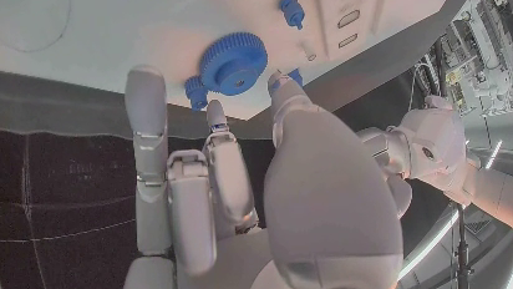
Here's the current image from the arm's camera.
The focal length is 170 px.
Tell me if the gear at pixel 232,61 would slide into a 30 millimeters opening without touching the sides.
nope
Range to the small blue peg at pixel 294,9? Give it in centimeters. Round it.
10 centimeters
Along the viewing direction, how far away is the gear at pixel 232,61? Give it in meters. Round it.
0.13 meters
